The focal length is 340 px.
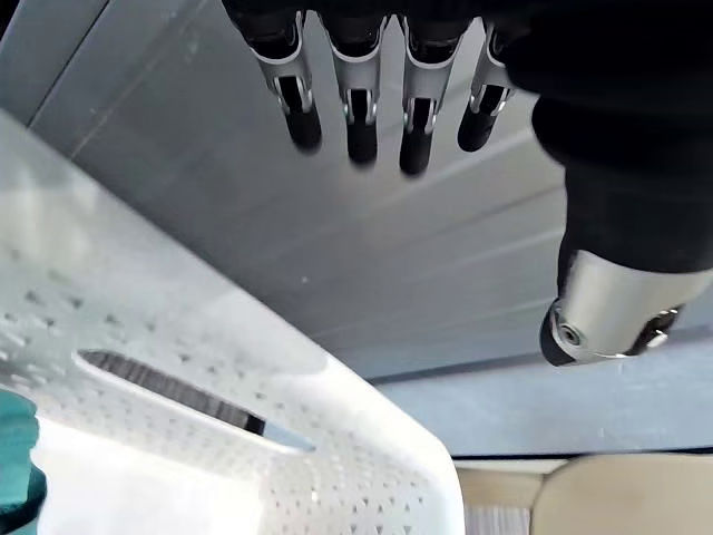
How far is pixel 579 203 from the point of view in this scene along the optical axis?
6.9cm

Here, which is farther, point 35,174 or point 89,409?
point 89,409

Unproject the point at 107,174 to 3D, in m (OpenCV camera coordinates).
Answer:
(-0.188, -0.074, 0.244)

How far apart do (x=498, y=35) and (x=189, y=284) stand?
88mm

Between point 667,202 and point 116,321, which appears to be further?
point 116,321

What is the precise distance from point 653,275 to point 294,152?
20.2 cm

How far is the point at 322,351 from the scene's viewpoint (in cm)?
11.2

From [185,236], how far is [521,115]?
268mm

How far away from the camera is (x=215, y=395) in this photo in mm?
90

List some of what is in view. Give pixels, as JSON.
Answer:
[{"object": "grey panel", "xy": [335, 256]}]

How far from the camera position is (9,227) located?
7.2 centimetres

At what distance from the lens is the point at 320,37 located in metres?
0.176

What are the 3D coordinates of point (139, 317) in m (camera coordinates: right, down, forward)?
(-0.058, 0.011, 0.086)

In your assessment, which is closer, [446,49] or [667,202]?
[667,202]

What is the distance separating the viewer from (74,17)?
0.578 feet

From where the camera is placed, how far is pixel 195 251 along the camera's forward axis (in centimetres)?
30.0

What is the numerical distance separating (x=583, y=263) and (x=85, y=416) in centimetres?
16.7

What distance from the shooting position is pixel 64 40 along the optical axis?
0.605 feet
